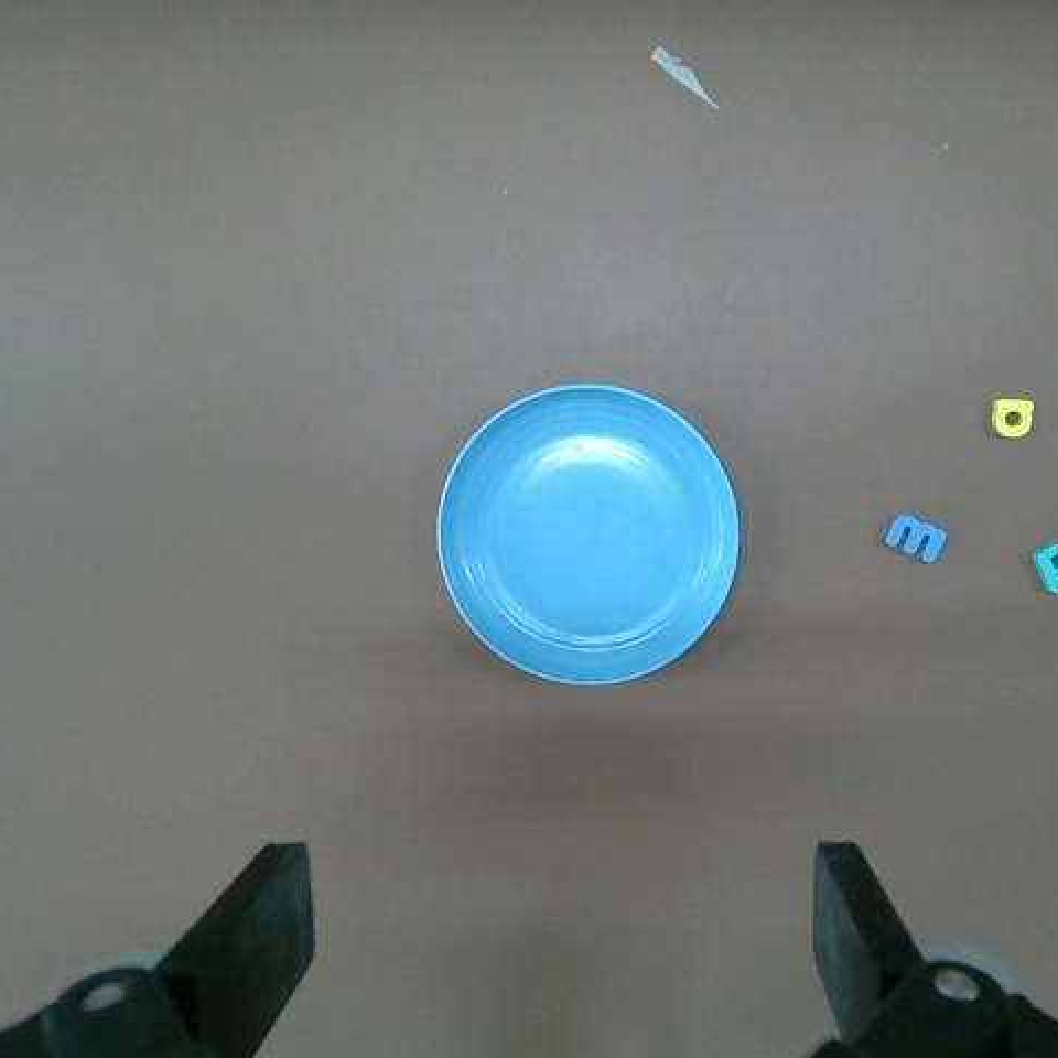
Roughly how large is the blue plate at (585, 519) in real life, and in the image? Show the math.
Real size ≈ 19.6 cm
Edge pixels: (588, 386), (588, 684)
Apparent size = 684 − 386 = 298 px
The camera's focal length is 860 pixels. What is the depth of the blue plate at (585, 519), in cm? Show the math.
Depth = focal length × real size ÷ apparent size = 860 × 19.6 ÷ 298 = 56.6 cm
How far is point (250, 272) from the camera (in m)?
0.570
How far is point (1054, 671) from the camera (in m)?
0.583
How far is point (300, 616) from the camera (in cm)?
59.6
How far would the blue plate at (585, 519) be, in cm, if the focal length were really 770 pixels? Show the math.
Depth = focal length × real size ÷ apparent size = 770 × 19.6 ÷ 298 = 50.6 cm
